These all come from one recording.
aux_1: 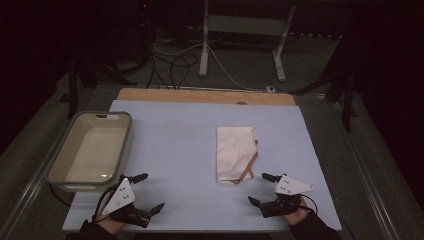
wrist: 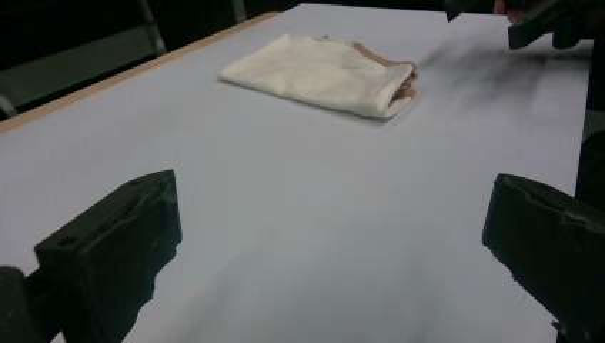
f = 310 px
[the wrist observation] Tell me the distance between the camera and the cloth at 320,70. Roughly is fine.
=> The camera is 366 millimeters from the cloth at 320,70.
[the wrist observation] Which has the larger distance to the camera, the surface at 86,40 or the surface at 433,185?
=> I'd go with the surface at 86,40.
